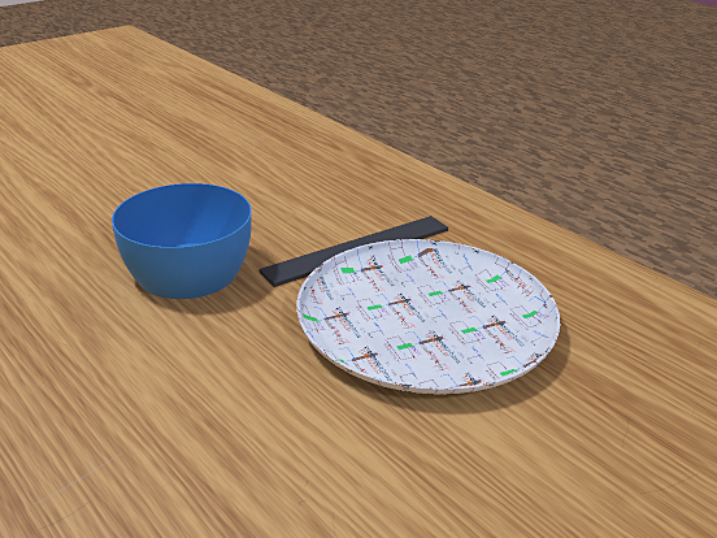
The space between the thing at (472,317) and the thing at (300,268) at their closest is 1.3 centimeters.
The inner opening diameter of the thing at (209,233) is 11.0 centimeters.
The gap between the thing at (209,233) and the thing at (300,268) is 1.5 centimeters.
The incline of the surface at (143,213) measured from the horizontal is 82 deg.
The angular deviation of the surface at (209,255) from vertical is 4 deg.
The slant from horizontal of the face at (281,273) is 2 deg.
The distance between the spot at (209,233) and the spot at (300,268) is 9.4 centimeters.
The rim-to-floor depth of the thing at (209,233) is 5.3 centimeters.
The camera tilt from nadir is 58 deg.
